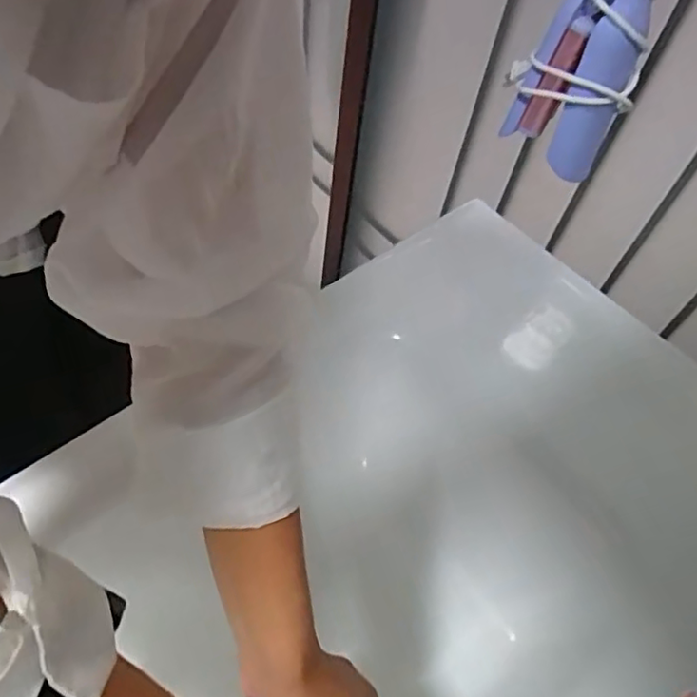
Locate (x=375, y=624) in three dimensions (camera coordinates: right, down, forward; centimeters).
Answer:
(2.3, 25.1, 57.3)

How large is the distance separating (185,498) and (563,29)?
1.521 ft

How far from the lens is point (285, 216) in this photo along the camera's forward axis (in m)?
0.311

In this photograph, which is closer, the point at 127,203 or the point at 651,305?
the point at 127,203

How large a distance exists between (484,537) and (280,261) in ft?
1.257

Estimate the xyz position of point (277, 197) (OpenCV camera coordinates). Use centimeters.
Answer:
(-3.7, -7.9, 30.4)

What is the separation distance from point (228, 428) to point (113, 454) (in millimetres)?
238

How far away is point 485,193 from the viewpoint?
708 millimetres

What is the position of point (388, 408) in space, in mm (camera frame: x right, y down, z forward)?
(41, 61, 637)

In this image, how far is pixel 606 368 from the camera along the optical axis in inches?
23.19

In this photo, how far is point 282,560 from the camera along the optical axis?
34.0 centimetres

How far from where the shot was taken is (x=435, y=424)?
24.48 inches

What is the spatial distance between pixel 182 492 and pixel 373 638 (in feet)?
1.058

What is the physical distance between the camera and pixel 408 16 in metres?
0.666

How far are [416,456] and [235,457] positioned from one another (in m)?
0.327

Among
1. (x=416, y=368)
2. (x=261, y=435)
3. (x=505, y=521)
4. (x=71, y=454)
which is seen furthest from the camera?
(x=416, y=368)

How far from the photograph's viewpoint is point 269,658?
34.3 cm

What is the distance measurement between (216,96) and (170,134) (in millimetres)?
26

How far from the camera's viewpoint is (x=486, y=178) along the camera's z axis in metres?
0.701

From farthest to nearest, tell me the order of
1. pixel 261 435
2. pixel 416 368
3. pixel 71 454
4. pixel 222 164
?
pixel 416 368
pixel 71 454
pixel 261 435
pixel 222 164

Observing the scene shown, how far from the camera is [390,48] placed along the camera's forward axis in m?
0.718

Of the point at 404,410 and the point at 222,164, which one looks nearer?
the point at 222,164

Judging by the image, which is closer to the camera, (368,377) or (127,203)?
(127,203)
